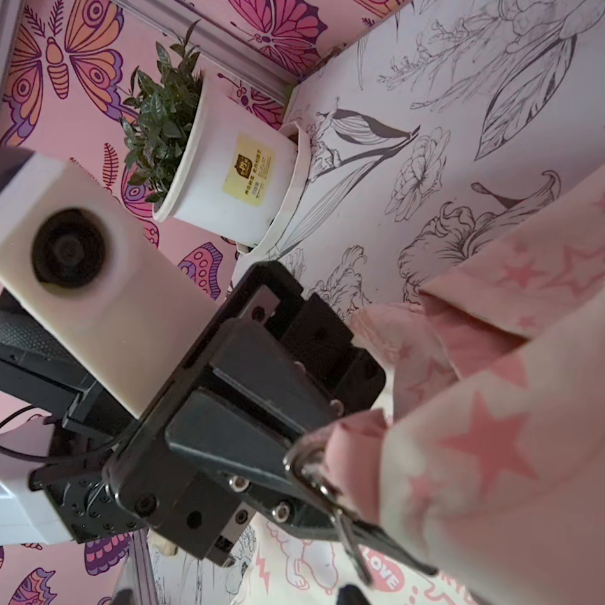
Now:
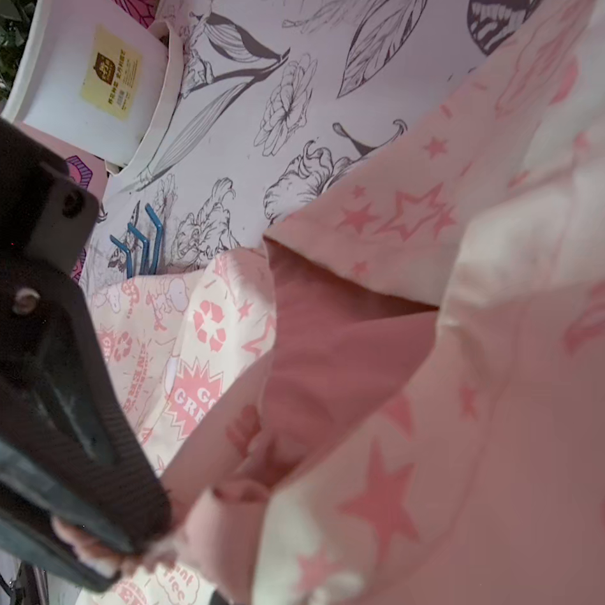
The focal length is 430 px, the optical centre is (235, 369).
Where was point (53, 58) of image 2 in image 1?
[202, 163]
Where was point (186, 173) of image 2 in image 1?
[315, 245]
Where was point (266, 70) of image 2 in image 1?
[395, 147]
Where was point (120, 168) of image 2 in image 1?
[250, 248]
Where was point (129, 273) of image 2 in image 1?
hidden
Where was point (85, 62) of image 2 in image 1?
[228, 162]
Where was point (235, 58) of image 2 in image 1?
[362, 142]
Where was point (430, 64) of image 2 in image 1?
[581, 115]
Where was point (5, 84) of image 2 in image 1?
[163, 188]
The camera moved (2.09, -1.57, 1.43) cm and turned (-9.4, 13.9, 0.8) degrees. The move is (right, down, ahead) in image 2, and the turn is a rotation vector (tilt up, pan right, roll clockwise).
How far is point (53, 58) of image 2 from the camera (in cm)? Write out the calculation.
In image 1: (202, 163)
Lens distortion: small, but non-square pixels can throw off triangulation
Depth by eye ≈ 39.3 cm
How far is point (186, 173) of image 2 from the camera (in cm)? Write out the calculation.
In image 1: (315, 245)
Lens distortion: small, but non-square pixels can throw off triangulation
Depth by eye ≈ 41.5 cm
